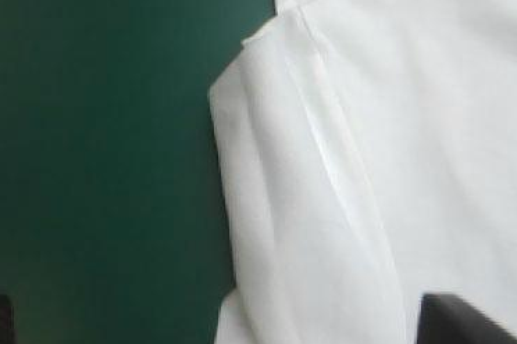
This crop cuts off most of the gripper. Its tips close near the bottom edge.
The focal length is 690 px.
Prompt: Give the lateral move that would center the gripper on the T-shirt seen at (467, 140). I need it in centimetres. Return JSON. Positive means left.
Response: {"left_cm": -11.8}

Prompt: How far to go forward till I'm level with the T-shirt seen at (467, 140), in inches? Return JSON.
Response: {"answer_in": 7.9}

